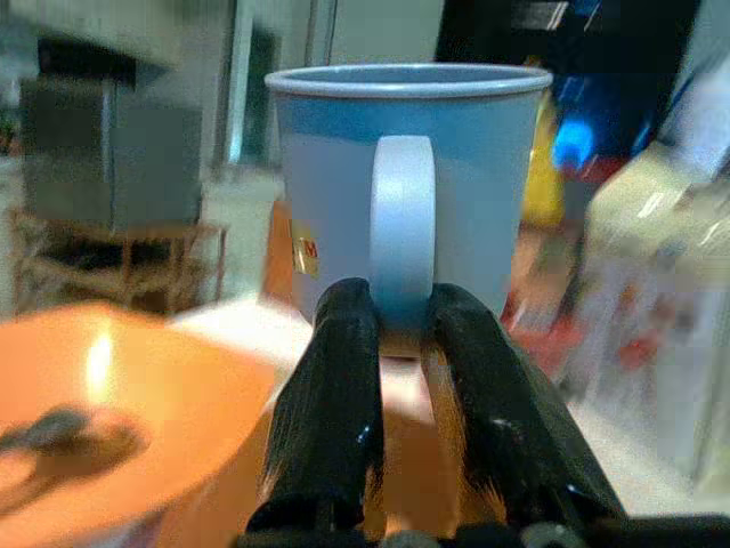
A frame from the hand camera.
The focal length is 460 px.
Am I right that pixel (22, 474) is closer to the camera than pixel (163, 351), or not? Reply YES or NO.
YES
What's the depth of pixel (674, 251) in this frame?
31.0 centimetres or so.
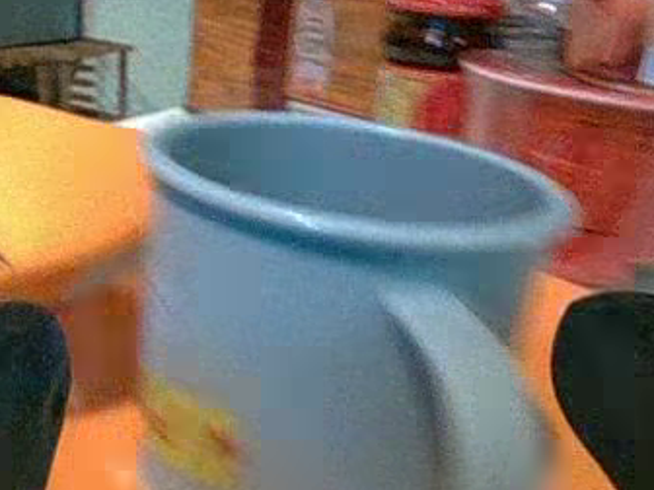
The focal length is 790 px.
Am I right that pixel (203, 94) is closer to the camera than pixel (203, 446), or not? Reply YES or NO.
NO
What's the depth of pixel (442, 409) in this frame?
11.4 centimetres or so.
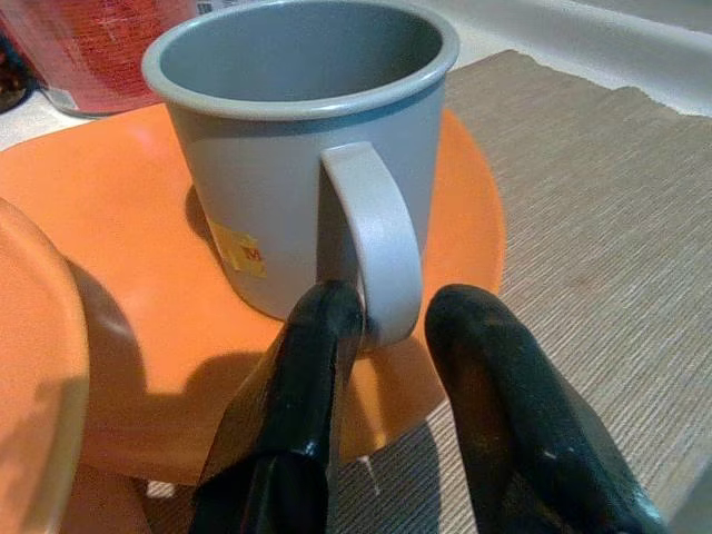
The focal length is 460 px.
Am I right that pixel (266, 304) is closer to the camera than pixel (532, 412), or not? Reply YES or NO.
NO
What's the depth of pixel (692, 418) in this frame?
13.3 centimetres or so.
